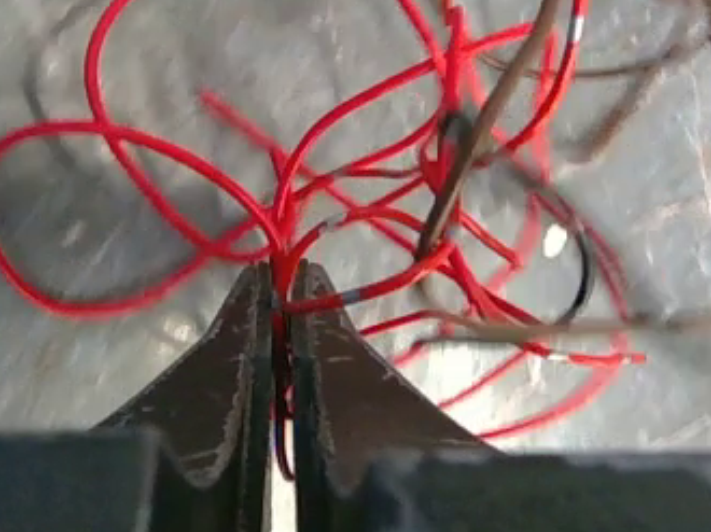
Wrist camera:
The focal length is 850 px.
What depth does the camera see the surface at (472, 395) at? Answer: 20.2 cm
From this vantage point, how far off is the surface at (597, 160)? Answer: 20.0 cm
From this vantage point, how far off is the surface at (126, 29)? Answer: 13.2 cm
At what distance from the camera does the surface at (294, 332) appear? Answer: 11.6 cm
How much is the distance from the surface at (126, 29) to the surface at (477, 82)? Answer: 7.4 cm
